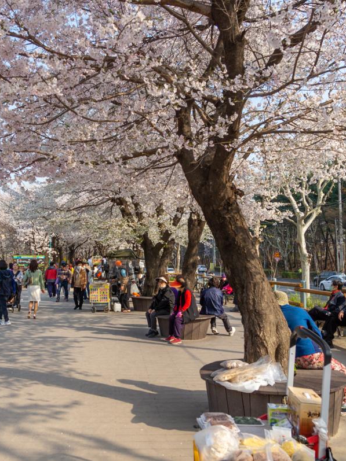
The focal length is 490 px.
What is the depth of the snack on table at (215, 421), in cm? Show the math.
Opposite edges: (196, 420), (236, 423)
Real size ≈ 30.4 cm
Size in the image = √((236 − 196)² + (423 − 420)²) = 40 px
Distance = focal length × real size ÷ size in the image = 490 × 30.4 ÷ 40 = 372.4 cm
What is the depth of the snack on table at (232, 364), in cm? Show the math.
Opposite edges: (220, 366), (247, 362)
Real size ≈ 29.6 cm
Size in the image = √((247 − 220)² + (366 − 362)²) = 27 px
Distance = focal length × real size ÷ size in the image = 490 × 29.6 ÷ 27 = 537.2 cm
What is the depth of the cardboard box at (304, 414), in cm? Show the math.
Opposite edges: (306, 388), (306, 437)
Real size ≈ 37.3 cm
Size in the image = 437 − 388 = 49 px
Distance = focal length × real size ÷ size in the image = 490 × 37.3 ÷ 49 = 373.0 cm
